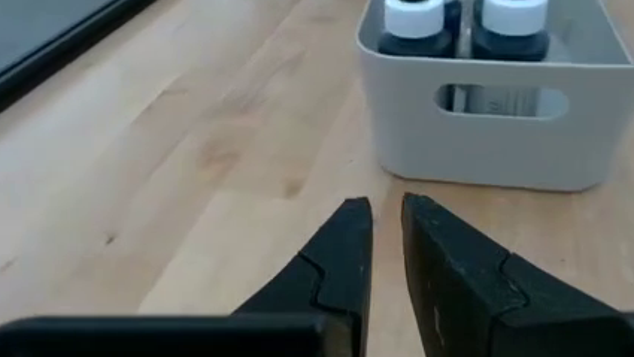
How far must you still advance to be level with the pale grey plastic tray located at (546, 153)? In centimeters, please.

12.6cm

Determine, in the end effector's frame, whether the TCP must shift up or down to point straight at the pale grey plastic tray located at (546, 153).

down

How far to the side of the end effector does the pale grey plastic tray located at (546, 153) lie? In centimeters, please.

right 9.5cm

